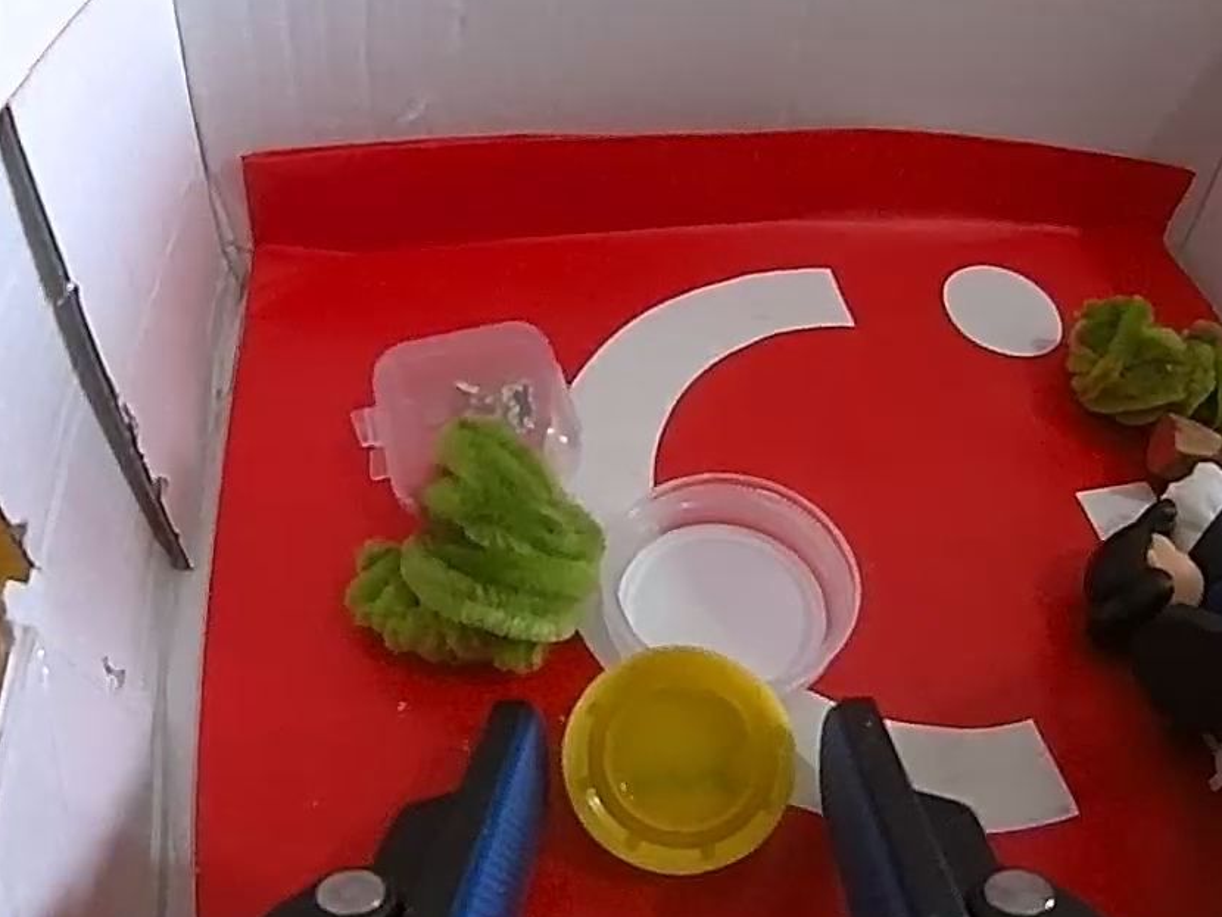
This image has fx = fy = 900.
1. Tell me the distance from the viewpoint to the round yellow cup at (676, 746).
1. 176mm
2. 119mm
2
2. Tell me how wide the round yellow cup at (676, 746) is.
30mm
